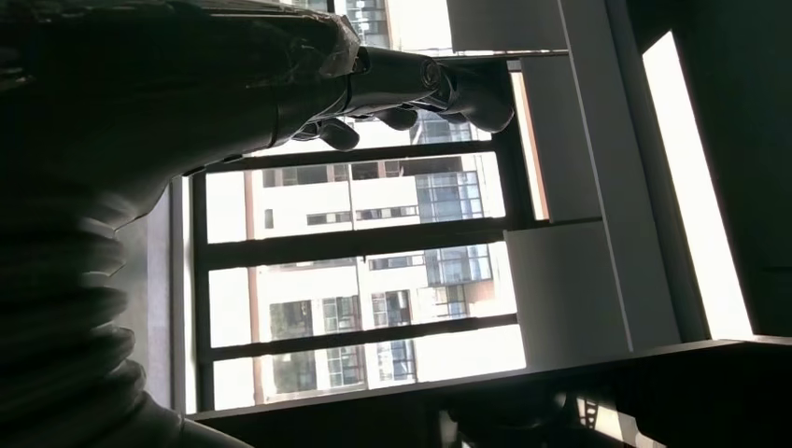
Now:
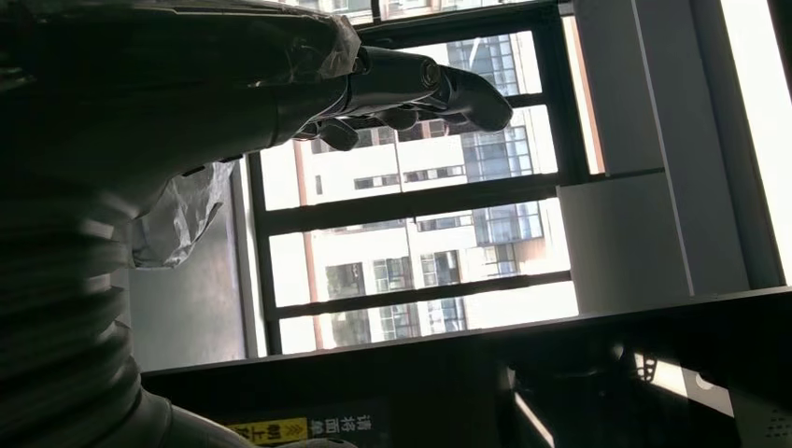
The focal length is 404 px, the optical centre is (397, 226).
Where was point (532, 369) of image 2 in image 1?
[475, 420]
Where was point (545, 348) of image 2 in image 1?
[488, 398]
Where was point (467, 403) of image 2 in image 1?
out of view
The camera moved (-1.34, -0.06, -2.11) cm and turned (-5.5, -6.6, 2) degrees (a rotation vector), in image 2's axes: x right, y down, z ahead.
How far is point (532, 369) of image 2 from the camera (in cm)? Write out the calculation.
In image 1: (475, 420)
Lens distortion: small
With the camera's turn undone = (475, 420) rotated by (5.5, 6.6, -2) degrees = (526, 376)
Disparity in y = 376 - 369 = 7 px, too small to triangulate
Depth by eye ≈ 37.1 cm
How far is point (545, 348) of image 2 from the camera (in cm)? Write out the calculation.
In image 1: (488, 398)
Lens distortion: small
With the camera's turn undone = (488, 398) rotated by (5.5, 6.6, -2) degrees = (540, 355)
Disparity in y = 355 - 348 = 7 px, too small to triangulate
Depth by eye ≈ 37.3 cm
